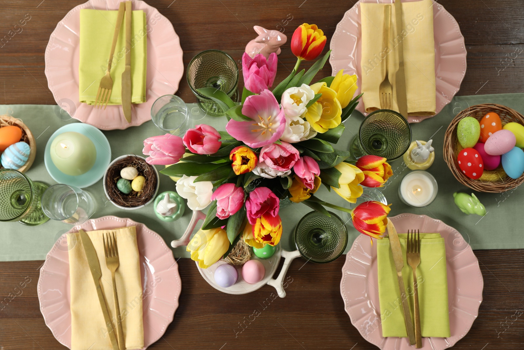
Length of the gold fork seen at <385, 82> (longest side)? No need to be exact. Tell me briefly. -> I make the gold fork seen at <385, 82> about 8 inches.
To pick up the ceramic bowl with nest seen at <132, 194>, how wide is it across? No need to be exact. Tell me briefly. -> It's about 4 inches across.
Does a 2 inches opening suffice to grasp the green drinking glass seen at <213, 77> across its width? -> no
